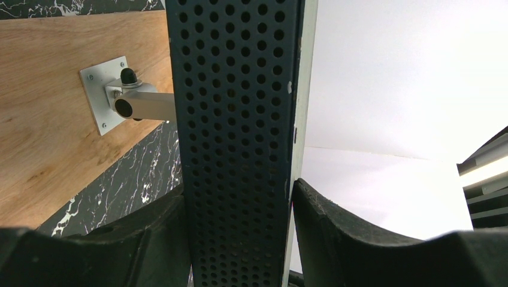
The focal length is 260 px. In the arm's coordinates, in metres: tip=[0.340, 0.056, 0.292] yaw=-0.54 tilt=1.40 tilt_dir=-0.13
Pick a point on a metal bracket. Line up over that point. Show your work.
Metal bracket: at (129, 98)
Spot straight below the gripper: left of the image
Gap right in the image ≈ 0.185 m
Gap up in the image ≈ -0.021 m
Image right, in the arm's axes = (cos(yaw), sin(yaw)) = (cos(-0.54), sin(-0.54)) = (0.858, -0.514)
Image up, in the arm's axes = (-sin(yaw), cos(yaw)) = (0.514, 0.858)
Move = gap right · image right + gap up · image up = 0.185 · (0.858, -0.514) + (-0.021) · (0.514, 0.858) = (0.148, -0.113) m
Goal = tip + move = (0.340, 0.056) + (0.148, -0.113) = (0.488, -0.057) m
Distance to move = √(0.148² + (-0.113)²) = 0.186 m
Lined up before moving (within 0.02 m)? 0.186 ≥ 0.02, so no
